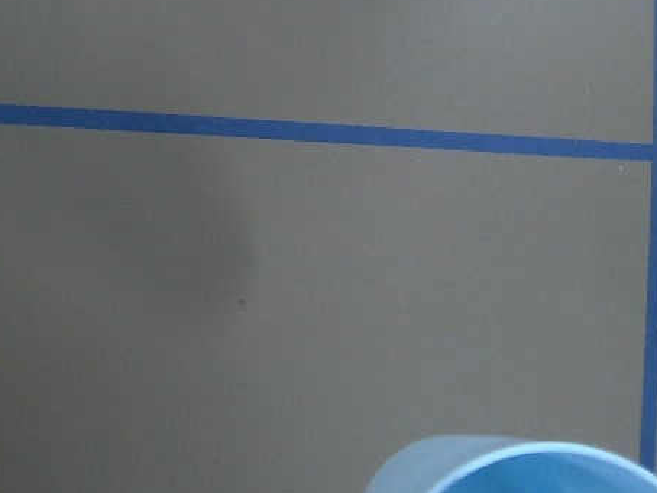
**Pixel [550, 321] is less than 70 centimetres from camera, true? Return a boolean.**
true

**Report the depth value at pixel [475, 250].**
around 37.2 centimetres

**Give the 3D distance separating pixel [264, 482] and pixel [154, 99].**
around 21.0 centimetres

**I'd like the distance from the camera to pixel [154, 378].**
around 34.9 centimetres

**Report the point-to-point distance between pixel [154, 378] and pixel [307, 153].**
around 14.3 centimetres

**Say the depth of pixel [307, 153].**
around 35.8 centimetres

